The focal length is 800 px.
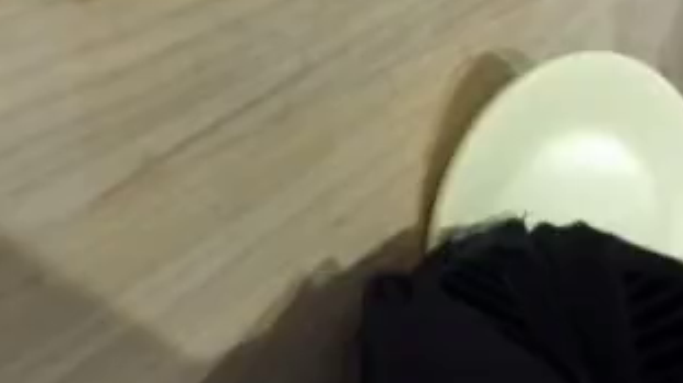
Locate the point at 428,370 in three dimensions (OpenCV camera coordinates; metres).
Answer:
(0.015, 0.031, 0.137)

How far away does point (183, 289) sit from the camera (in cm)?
13.1

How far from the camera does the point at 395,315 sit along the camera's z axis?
155 millimetres

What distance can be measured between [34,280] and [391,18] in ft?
0.33

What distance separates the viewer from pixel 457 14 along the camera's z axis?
0.20 m

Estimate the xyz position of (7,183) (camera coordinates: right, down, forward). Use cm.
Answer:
(-4.3, -0.1, 10.5)

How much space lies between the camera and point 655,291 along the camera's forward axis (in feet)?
0.53

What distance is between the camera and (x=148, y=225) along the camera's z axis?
12.4cm

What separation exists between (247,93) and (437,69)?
0.227ft

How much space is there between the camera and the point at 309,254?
6.23 inches

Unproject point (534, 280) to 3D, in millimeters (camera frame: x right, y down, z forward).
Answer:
(40, 18, 166)

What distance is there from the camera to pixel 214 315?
137mm

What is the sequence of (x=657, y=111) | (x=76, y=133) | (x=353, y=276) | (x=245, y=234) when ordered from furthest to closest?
(x=657, y=111) → (x=353, y=276) → (x=245, y=234) → (x=76, y=133)

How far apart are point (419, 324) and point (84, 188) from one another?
0.224ft

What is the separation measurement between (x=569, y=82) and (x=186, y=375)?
0.12 meters

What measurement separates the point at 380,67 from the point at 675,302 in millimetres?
78

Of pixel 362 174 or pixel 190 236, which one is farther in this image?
pixel 362 174

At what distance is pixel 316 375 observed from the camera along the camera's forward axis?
0.529 feet

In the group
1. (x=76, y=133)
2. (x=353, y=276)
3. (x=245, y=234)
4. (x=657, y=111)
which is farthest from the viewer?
(x=657, y=111)

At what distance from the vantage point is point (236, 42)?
13.8cm

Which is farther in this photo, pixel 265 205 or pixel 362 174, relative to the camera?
pixel 362 174
